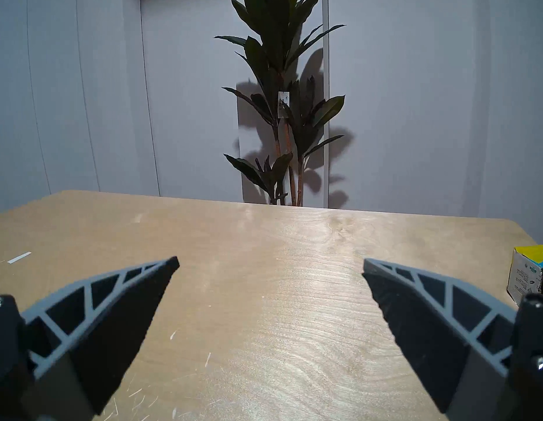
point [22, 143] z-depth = 148.4 centimetres.
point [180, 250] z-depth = 46.3 centimetres.
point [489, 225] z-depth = 47.5 centimetres.
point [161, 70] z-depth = 182.6 centimetres.
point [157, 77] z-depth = 185.2 centimetres.
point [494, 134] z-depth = 120.6 centimetres.
